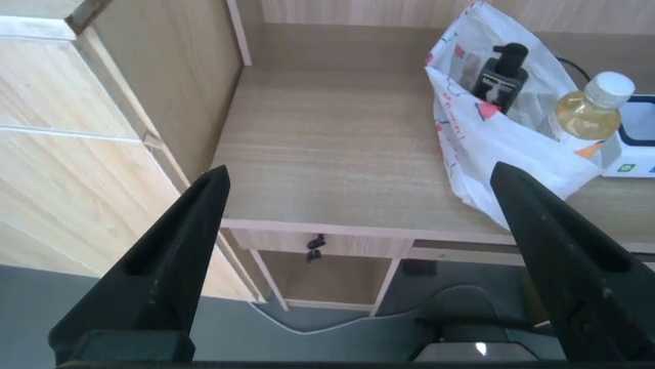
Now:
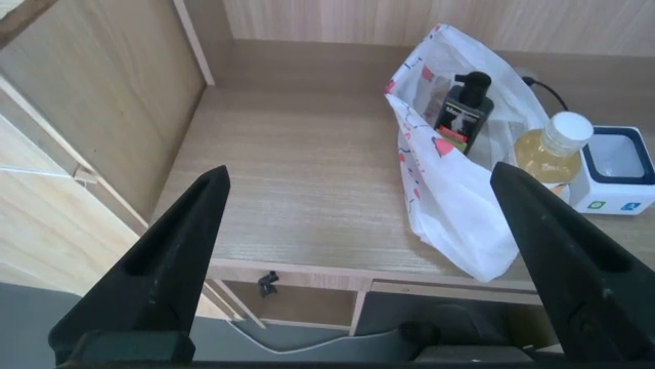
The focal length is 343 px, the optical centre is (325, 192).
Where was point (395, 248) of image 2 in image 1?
[438, 210]
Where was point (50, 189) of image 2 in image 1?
[116, 156]
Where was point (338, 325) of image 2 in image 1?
[361, 304]
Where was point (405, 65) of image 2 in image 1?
[443, 39]
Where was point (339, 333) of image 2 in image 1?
[360, 314]
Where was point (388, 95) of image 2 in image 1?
[428, 68]
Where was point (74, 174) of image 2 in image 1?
[144, 139]
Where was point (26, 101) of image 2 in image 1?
[114, 65]
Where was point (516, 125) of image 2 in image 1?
[545, 96]
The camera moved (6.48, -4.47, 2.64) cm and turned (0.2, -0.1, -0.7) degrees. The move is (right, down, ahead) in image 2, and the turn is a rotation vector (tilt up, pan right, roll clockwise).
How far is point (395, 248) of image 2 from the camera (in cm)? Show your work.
Same point in image 1: (438, 210)
Lens distortion: small
Without the rotation = (438, 210) rotated by (-0.2, 0.1, 0.7) degrees = (438, 213)
Disparity in x = 438 - 395 = 43 px
Pixels from centre = 438 - 325 = 113 px
Depth = (focal length * move right - pixels from centre * move ahead) / disparity = (343 * 6.48 - 113 * 2.64) / 43 = (2222.64 - 298.32) / 43 = 1924.32 / 43 = 44.8 cm
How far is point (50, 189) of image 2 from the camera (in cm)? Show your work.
Same point in image 1: (116, 156)
Lens distortion: small
Without the rotation = (116, 156) rotated by (-0.2, 0.1, 0.7) degrees = (117, 155)
Disparity in x = 117 - 50 = 67 px
Pixels from centre = 117 - 325 = -208 px
Depth = (focal length * move right - pixels from centre * move ahead) / disparity = (343 * 6.48 - (-208) * 2.64) / 67 = (2222.64 - (-549.12)) / 67 = 2771.76 / 67 = 41.4 cm
